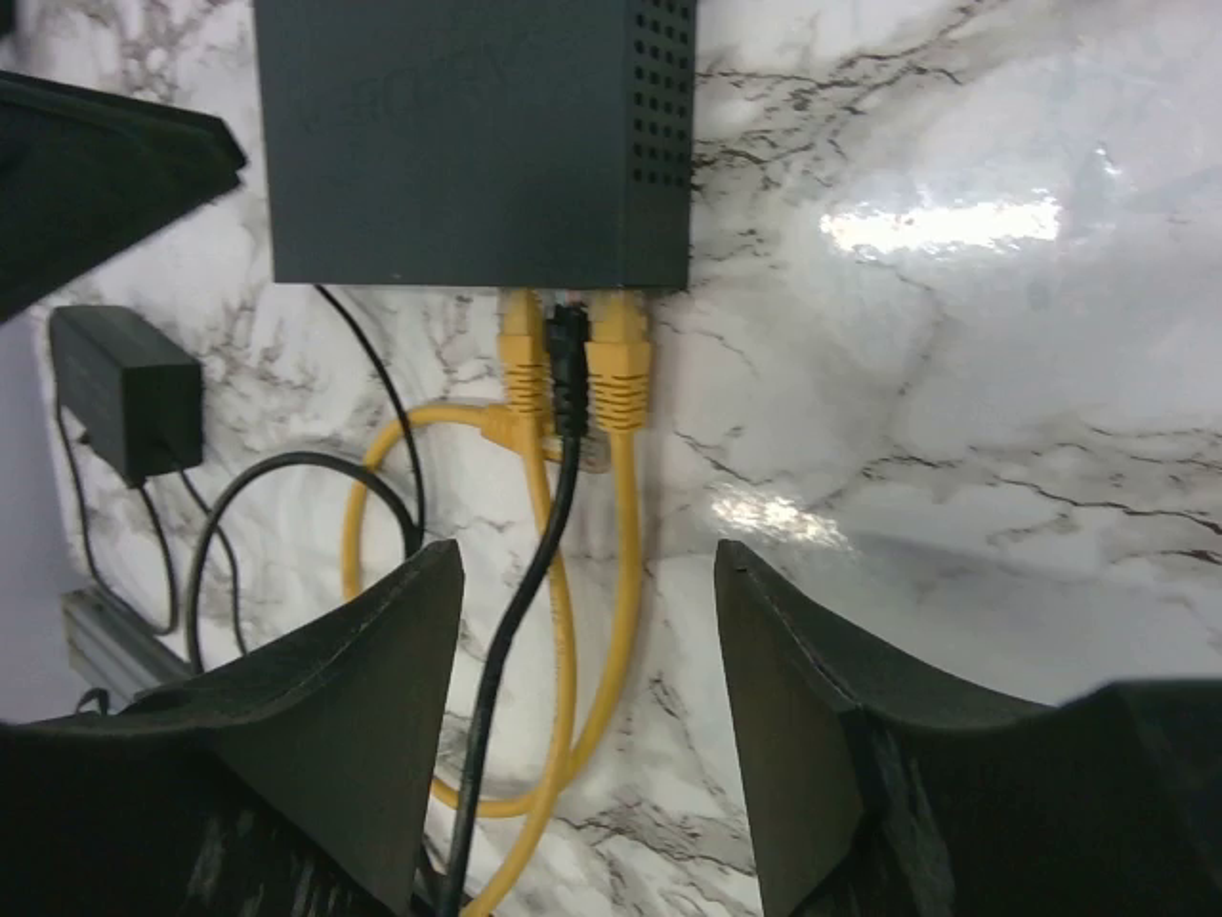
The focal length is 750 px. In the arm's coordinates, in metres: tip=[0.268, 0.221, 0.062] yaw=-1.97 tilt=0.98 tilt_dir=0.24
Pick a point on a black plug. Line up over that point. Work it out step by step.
Black plug: pixel (566, 354)
Spot straight below the gripper: (718, 521)
Offset right in the picture ~ -0.033 m
Offset up in the picture ~ 0.040 m
Picture right, in the arm's axes = (cos(yaw), sin(yaw)) = (cos(-1.97), sin(-1.97)) = (-0.389, -0.921)
Picture up, in the arm's axes = (-sin(yaw), cos(yaw)) = (0.921, -0.389)
Move = offset right * picture right + offset up * picture up = -0.033 * (-0.389, -0.921) + 0.040 * (0.921, -0.389) = (0.050, 0.015) m
New position = tip + move = (0.268, 0.221) + (0.050, 0.015) = (0.318, 0.236) m
Length of the move = sqrt(0.050**2 + 0.015**2) = 0.052 m
Lined up to begin with (within 0.02 m)? 0.052 >= 0.02, so no
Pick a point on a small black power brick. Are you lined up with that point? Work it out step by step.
Small black power brick: pixel (125, 392)
Spot straight below the gripper: (718, 521)
Offset right in the picture ~ -0.307 m
Offset up in the picture ~ 0.025 m
Picture right, in the arm's axes = (cos(yaw), sin(yaw)) = (cos(-1.97), sin(-1.97)) = (-0.389, -0.921)
Picture up, in the arm's axes = (-sin(yaw), cos(yaw)) = (0.921, -0.389)
Move = offset right * picture right + offset up * picture up = -0.307 * (-0.389, -0.921) + 0.025 * (0.921, -0.389) = (0.142, 0.273) m
New position = tip + move = (0.268, 0.221) + (0.142, 0.273) = (0.410, 0.494) m
Length of the move = sqrt(0.142**2 + 0.273**2) = 0.308 m
Lined up (within 0.02 m)? 0.308 >= 0.02, so no
